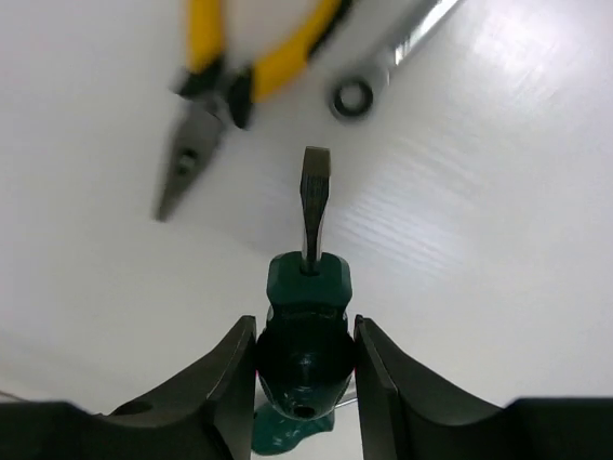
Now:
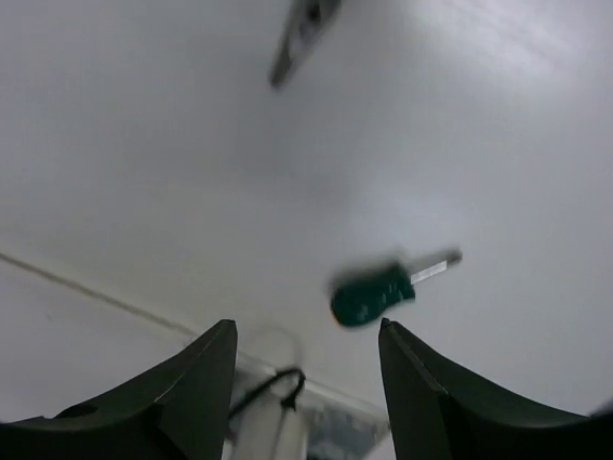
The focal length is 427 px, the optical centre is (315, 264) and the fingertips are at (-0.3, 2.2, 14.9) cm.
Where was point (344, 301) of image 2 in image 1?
[255, 434]
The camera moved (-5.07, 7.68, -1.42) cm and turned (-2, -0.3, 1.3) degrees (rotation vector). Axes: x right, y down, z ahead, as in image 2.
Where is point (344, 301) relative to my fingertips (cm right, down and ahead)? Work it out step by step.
Same point in image 1: (255, 434)
Lens distortion: small
Without the rotation = (255, 434) rotated by (2, 0.3, -1.3) degrees = (262, 418)
Disparity in y = 418 - 301 = 117 px
Pixels from centre = 418 - 264 = 154 px
Depth = (focal length * move down - pixels from centre * move ahead) / disparity = (427 * 7.68 - 154 * (-1.42)) / 117 = (3279.36 - (-218.68)) / 117 = 3498.04 / 117 = 29.9 cm
Right of the camera = (x - centre x) * depth / focal length = (344 - 315) * 29.9 / 427 = 2.0 cm
Down from the camera = (y - centre y) * depth / focal length = (301 - 264) * 29.9 / 427 = 2.6 cm
From the fingertips = (right, down, depth) - fingertips = (2.0, 2.6, 29.9) - (-0.3, 2.2, 14.9) = (2.3, 0.4, 15.0) cm
Between the fingers? no
